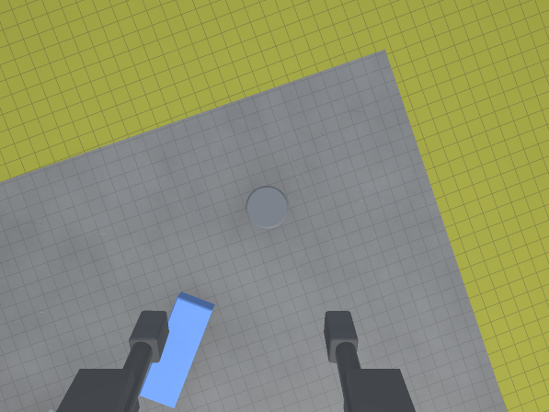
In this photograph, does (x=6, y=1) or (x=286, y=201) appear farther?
(x=6, y=1)

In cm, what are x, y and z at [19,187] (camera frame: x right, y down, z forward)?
(-20.0, -1.5, 31.2)

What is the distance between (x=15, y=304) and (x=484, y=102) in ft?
1.335

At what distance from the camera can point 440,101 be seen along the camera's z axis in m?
0.320

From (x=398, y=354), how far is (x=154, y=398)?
194mm

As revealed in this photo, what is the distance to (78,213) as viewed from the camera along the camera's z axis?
314mm

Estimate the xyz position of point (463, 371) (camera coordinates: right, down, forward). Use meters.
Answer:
(0.154, 0.134, 0.325)

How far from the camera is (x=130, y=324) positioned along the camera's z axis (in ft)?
1.040

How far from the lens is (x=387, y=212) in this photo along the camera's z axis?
32.0 centimetres

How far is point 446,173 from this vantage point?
12.66 inches

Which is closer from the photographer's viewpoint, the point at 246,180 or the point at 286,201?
the point at 286,201

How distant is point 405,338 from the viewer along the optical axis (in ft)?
1.059

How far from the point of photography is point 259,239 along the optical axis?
12.51 inches

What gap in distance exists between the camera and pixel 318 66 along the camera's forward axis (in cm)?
31.7

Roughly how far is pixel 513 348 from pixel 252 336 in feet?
0.700

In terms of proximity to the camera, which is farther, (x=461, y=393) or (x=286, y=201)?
(x=461, y=393)

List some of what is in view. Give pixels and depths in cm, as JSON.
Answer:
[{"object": "block", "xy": [177, 349], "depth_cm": 30.1}, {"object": "cylinder", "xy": [267, 207], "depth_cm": 25.5}]

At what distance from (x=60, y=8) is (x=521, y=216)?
403mm
